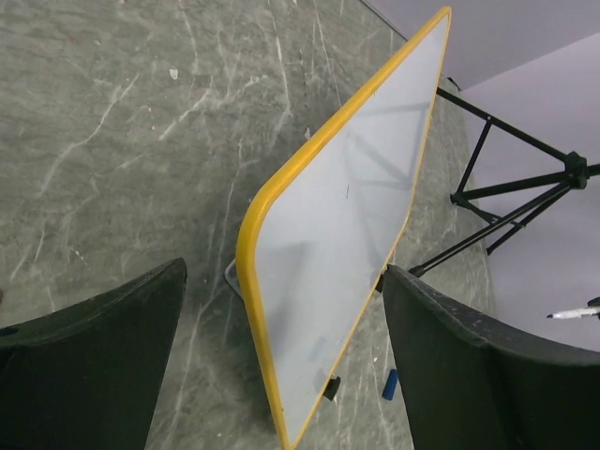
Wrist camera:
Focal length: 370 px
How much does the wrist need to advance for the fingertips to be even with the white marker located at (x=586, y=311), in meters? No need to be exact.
About 0.10m
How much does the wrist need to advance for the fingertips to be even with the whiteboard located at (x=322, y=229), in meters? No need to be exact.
About 0.05m
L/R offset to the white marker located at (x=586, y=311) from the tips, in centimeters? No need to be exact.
31cm to the right
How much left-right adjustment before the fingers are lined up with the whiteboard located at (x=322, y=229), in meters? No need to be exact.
0.02m to the right
